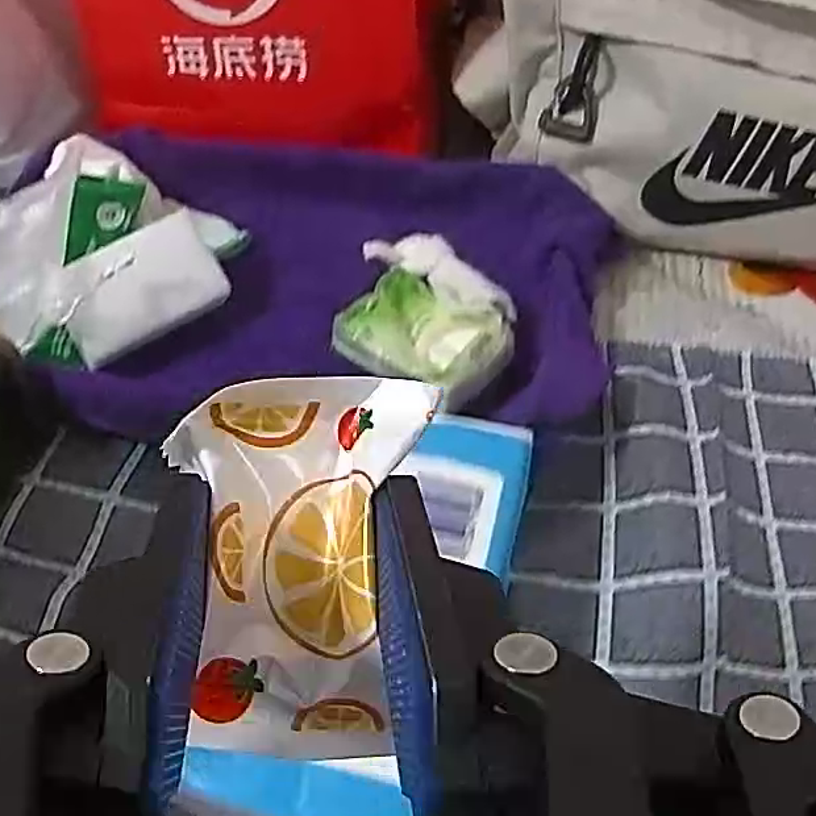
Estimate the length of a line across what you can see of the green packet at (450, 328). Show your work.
Physical span ~ 7.6 cm
Edge pixels: (371, 288), (510, 358)
Span in pixels = sqrt((510 - 371)**2 + (358 - 288)**2) = 156 px
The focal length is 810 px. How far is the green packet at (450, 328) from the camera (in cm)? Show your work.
Depth = focal length * physical span / span in pixels = 810 * 7.6 / 156 = 39.5 cm
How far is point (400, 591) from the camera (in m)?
0.09
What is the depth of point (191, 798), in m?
0.20
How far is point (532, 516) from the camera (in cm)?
32.3
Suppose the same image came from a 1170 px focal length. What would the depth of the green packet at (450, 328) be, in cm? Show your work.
Depth = focal length * physical span / span in pixels = 1170 * 7.6 / 156 = 57.0 cm
